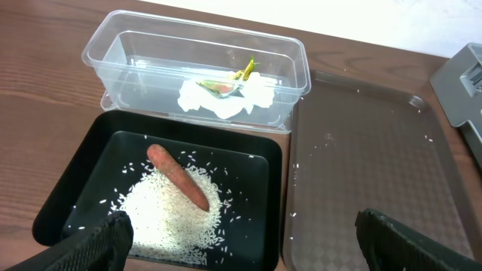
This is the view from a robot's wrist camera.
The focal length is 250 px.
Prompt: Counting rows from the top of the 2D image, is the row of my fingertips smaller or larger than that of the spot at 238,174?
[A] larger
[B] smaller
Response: [A]

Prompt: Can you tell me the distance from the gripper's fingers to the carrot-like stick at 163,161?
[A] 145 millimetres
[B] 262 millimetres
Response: [B]

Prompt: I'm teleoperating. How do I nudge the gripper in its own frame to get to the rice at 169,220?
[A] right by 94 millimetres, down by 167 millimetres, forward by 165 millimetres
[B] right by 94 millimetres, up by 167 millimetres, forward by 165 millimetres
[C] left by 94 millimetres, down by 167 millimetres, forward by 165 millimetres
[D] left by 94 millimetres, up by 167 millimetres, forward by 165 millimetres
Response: [C]

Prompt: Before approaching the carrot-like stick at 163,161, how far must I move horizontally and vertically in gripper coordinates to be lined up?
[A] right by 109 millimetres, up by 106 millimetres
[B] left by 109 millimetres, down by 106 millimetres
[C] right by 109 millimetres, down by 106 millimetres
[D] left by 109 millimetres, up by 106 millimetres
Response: [B]

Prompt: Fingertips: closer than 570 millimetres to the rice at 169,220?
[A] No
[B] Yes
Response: [B]

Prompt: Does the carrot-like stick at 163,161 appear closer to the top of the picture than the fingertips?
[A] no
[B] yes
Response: [B]

